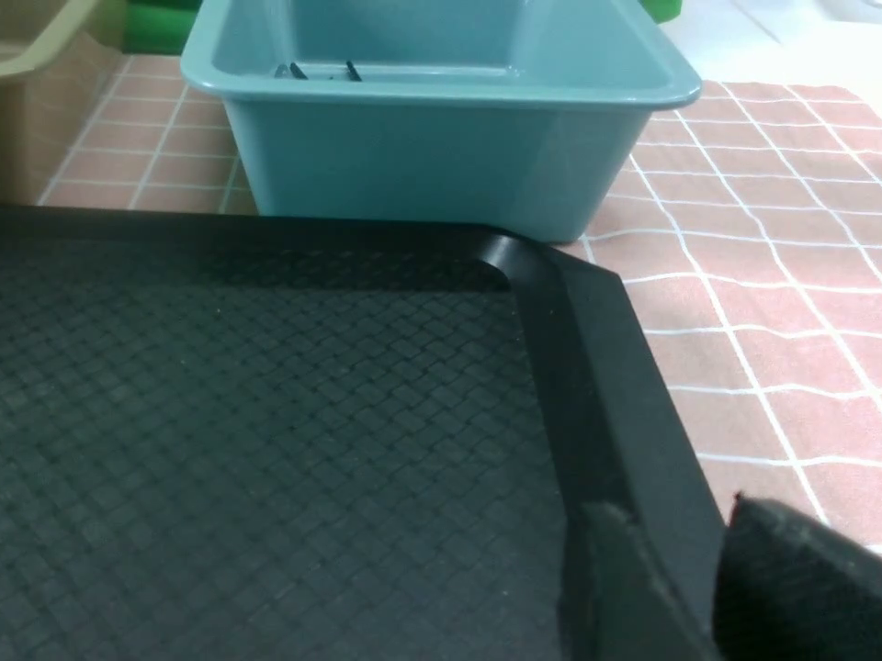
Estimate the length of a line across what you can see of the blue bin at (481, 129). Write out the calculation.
Real span: about 18.3 cm
Edges: (230, 121), (646, 121)
Span in pixels = 646 - 230 = 416 px
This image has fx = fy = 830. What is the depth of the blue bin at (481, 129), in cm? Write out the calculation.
Depth = focal length * real span / span in pixels = 830 * 18.3 / 416 = 36.5 cm
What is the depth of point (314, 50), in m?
0.608
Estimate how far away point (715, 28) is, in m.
0.693
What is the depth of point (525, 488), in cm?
29.2
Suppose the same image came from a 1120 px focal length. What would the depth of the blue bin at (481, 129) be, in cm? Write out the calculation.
Depth = focal length * real span / span in pixels = 1120 * 18.3 / 416 = 49.3 cm
